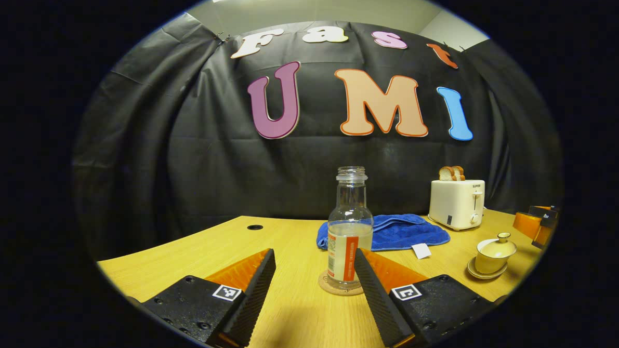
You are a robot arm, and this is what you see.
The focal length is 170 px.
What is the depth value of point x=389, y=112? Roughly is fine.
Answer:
roughly 502 millimetres
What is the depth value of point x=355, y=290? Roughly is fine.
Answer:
roughly 175 millimetres
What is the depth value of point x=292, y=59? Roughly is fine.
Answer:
roughly 561 millimetres
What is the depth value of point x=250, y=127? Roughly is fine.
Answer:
roughly 599 millimetres
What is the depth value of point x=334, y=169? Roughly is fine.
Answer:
roughly 553 millimetres
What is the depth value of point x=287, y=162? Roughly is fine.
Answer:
roughly 580 millimetres
